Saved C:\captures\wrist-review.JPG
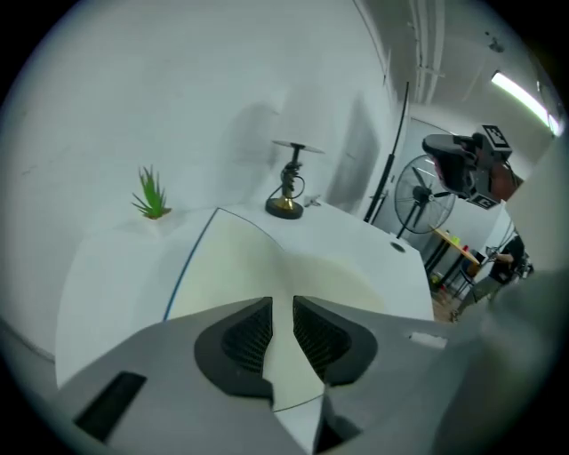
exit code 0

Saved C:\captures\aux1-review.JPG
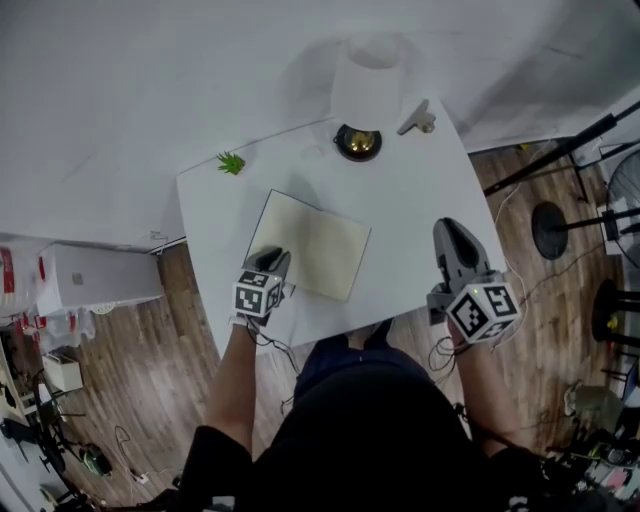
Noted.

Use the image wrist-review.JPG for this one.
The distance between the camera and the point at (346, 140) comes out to 76.9 centimetres.
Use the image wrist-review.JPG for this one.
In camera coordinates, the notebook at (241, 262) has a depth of 22.4 centimetres.
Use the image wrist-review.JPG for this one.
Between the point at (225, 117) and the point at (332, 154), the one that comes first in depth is the point at (225, 117).
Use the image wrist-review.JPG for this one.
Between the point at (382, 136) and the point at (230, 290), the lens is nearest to the point at (230, 290).
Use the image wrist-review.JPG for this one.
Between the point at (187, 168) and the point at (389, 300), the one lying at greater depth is the point at (187, 168).
